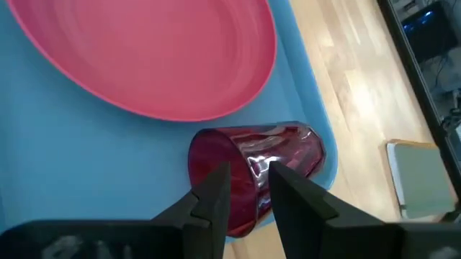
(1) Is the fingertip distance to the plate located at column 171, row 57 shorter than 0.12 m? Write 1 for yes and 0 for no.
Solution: 0
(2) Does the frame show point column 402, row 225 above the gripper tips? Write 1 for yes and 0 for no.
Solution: 0
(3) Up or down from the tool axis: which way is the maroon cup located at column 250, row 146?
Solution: down
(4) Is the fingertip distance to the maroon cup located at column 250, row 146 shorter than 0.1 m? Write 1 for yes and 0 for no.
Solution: 1
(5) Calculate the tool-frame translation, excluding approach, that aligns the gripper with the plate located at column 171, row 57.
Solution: 0.074 m to the left, 0.040 m up
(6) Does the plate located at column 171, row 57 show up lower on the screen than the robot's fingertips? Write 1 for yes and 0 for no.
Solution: 0
